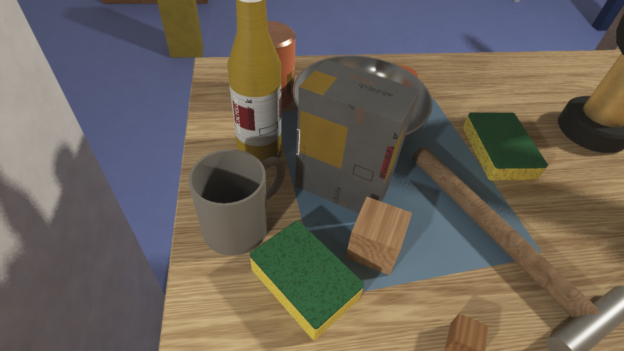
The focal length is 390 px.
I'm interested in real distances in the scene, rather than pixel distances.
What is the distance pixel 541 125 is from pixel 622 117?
100mm

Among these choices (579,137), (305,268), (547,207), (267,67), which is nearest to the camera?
(305,268)

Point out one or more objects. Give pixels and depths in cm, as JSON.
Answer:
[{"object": "sponge", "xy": [306, 278], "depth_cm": 37.9}, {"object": "cube", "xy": [378, 235], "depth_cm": 39.5}, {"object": "mug", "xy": [231, 186], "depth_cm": 45.2}, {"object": "hammer", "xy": [535, 265], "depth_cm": 41.7}]

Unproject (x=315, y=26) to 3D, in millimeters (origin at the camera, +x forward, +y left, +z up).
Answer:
(2748, -27, 1056)

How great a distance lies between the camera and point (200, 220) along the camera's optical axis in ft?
1.320

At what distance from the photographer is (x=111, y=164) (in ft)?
5.798

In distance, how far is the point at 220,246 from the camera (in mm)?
416

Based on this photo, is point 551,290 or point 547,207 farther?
point 547,207

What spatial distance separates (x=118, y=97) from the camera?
2.090 metres

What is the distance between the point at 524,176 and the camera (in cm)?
52.4

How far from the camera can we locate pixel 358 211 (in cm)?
47.4

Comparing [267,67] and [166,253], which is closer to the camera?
[267,67]

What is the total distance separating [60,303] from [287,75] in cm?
54.6

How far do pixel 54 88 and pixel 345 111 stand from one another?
1.911 feet

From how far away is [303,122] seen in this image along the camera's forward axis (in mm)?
417

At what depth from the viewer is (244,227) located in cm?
39.6

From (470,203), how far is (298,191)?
0.211 meters

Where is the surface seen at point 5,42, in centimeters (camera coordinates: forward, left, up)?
(55.7, 44.0, 19.1)
